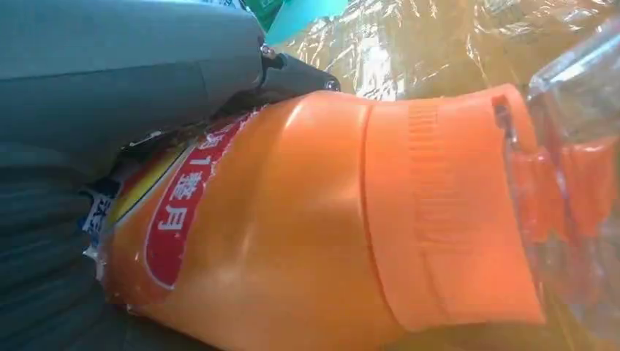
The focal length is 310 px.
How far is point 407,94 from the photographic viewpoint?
181 millimetres

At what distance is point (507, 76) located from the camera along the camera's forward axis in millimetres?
144

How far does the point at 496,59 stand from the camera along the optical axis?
0.510 ft

